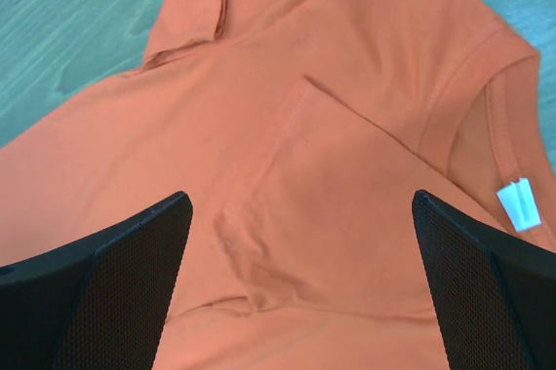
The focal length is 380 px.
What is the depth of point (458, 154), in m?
0.25
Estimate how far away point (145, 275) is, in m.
0.11
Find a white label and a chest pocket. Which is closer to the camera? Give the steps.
White label: pixel (518, 203), depth ≈ 22.3 cm
Chest pocket: pixel (323, 197), depth ≈ 28.3 cm
Compare the depths: 22.3 < 28.3
Closer to the camera: white label
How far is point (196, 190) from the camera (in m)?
0.32
